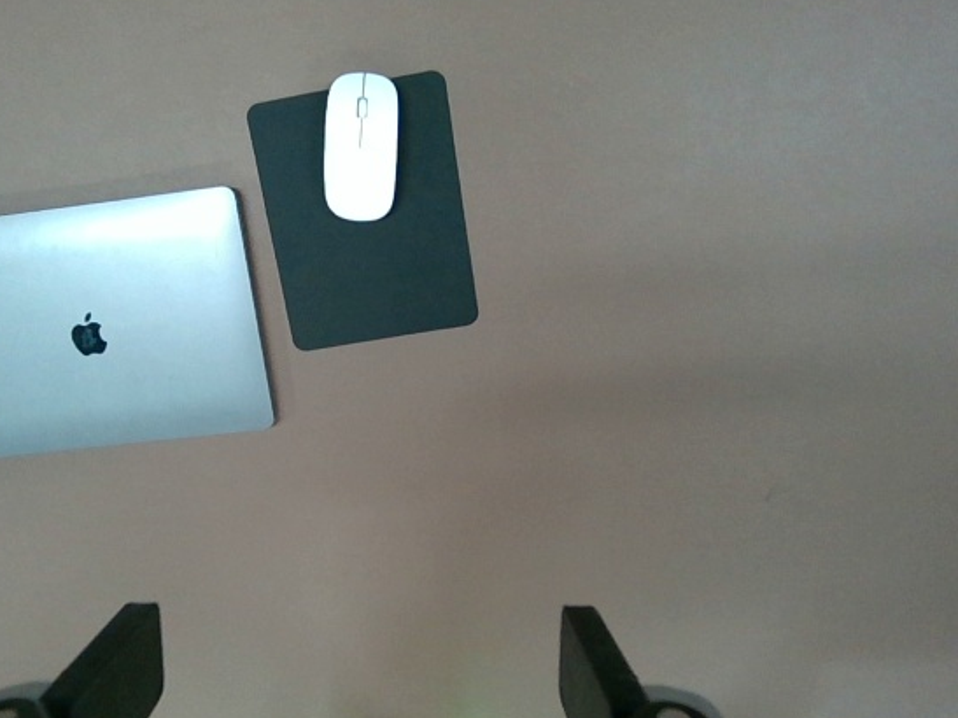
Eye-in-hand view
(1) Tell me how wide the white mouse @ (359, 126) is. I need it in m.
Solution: around 0.057 m
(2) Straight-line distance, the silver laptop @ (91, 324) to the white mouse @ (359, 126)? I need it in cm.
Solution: around 28.9 cm
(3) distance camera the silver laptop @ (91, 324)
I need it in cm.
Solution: around 59.4 cm
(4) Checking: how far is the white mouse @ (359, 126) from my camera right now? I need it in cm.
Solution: around 53.4 cm
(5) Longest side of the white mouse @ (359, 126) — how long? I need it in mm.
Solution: around 114 mm
